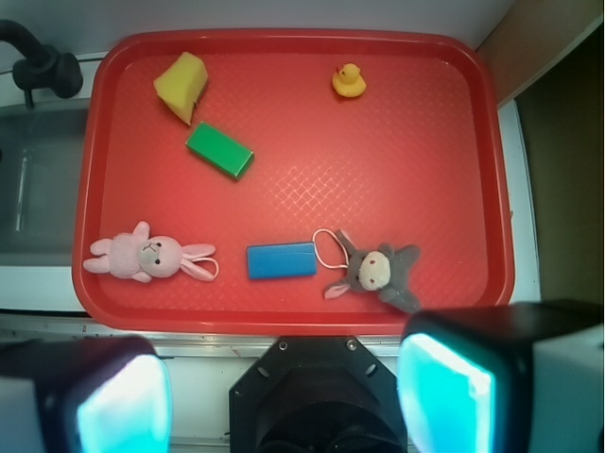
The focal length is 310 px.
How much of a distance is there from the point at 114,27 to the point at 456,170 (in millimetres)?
376

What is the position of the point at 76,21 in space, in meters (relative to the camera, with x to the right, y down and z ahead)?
(-0.215, -0.214, 0.289)

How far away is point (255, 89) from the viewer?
310 mm

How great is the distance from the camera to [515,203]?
303 millimetres

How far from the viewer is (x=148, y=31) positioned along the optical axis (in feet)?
1.012

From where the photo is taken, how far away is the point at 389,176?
0.991 feet

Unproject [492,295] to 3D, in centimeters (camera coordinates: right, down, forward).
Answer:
(19.3, 6.1, 28.4)

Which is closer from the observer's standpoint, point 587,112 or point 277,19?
point 587,112

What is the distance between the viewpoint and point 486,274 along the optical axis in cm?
29.3

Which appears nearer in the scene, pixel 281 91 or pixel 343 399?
pixel 343 399

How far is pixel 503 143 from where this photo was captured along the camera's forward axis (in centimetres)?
31.0

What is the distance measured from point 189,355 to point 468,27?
434 millimetres

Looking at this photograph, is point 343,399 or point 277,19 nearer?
point 343,399

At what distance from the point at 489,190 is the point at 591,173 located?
0.283ft

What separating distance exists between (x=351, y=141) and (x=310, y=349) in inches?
7.87

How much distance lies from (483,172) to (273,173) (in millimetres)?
208

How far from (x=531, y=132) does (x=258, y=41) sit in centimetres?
29.7

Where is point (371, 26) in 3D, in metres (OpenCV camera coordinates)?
(0.088, -0.212, 0.311)

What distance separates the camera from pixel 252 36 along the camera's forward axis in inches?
11.96

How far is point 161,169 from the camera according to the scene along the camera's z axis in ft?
0.992

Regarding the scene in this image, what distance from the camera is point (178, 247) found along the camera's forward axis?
0.895 feet
